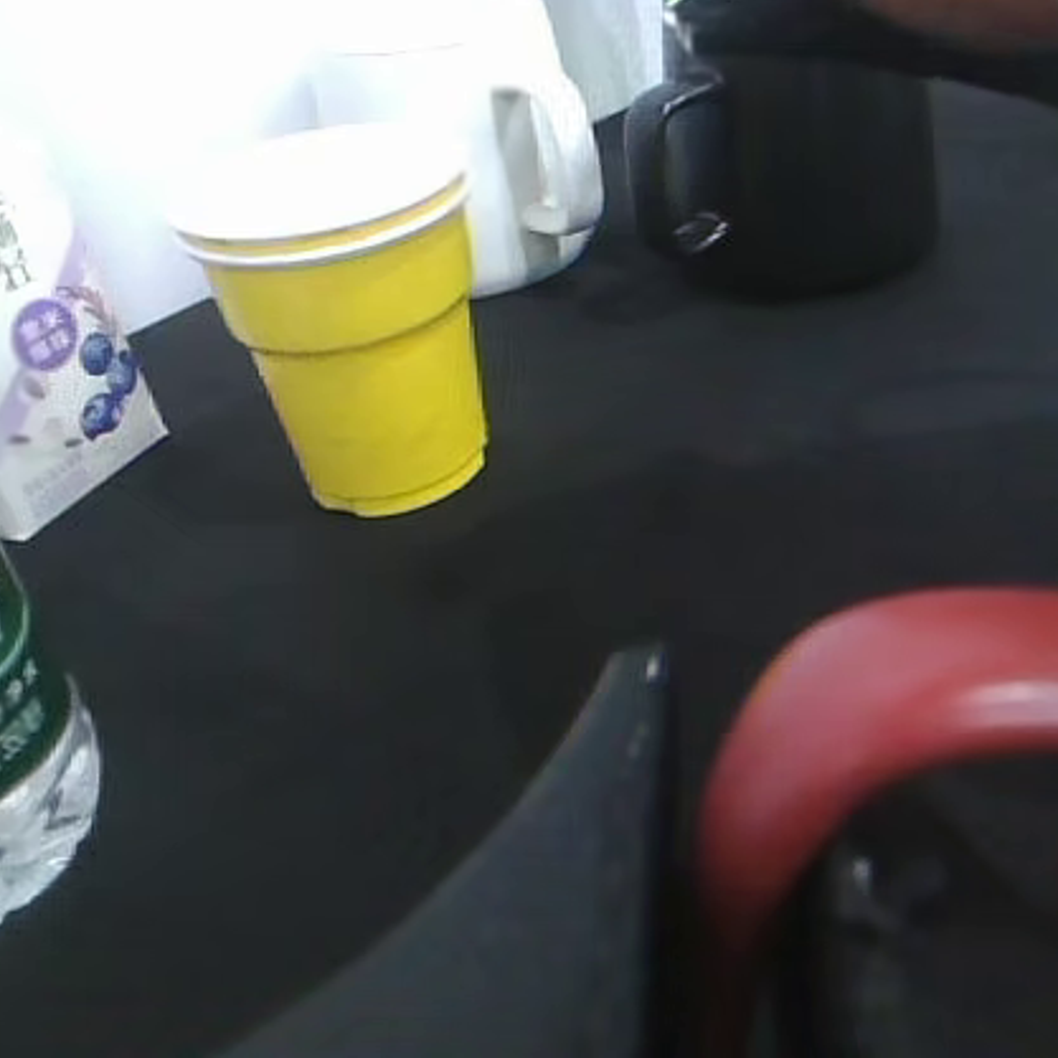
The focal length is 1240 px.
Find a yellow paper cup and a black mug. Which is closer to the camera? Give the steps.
Yellow paper cup: at (359, 320), depth ≈ 28.9 cm
Black mug: at (808, 173), depth ≈ 38.2 cm
Compare the depths: 28.9 < 38.2
Answer: yellow paper cup
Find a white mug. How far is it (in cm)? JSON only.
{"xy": [485, 123], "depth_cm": 40.8}
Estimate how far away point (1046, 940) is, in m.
0.067
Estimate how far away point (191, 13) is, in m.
0.436
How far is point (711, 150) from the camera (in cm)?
38.6
